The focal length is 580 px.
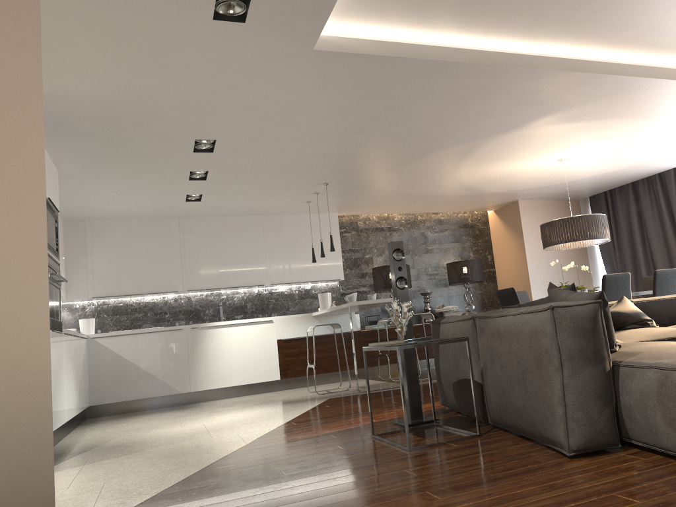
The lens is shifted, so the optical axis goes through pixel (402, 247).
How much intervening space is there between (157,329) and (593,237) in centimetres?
547

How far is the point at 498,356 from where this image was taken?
3170 millimetres

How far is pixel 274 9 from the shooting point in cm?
327

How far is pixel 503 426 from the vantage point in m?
3.31

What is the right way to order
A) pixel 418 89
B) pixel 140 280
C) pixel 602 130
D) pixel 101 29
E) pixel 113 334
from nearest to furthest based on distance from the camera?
pixel 101 29
pixel 418 89
pixel 602 130
pixel 113 334
pixel 140 280

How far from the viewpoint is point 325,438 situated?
3.81 metres

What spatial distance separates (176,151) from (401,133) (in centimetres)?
211

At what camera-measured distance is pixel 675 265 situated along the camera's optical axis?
28.7 feet

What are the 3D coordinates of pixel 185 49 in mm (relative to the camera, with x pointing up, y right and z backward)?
(1228, -1335, -3591)

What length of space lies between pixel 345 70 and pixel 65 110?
2.09 m

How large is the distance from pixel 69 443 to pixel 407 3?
4.50 metres

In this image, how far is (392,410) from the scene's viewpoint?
4.75 m

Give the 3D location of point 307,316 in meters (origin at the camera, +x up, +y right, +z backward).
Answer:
(-0.96, -1.31, -8.11)

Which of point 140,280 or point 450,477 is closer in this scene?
point 450,477

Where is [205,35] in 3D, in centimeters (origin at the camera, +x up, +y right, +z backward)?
(127, -117, -346)

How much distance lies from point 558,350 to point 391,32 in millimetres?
2549

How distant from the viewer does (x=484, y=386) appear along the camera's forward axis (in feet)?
11.3

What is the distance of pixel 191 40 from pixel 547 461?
306cm

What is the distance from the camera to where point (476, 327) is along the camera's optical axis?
3.67 metres

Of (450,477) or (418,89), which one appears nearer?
(450,477)

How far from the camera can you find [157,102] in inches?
170

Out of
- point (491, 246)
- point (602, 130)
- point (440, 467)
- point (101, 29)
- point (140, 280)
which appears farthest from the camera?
point (491, 246)

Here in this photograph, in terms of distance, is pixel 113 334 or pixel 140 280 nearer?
pixel 113 334
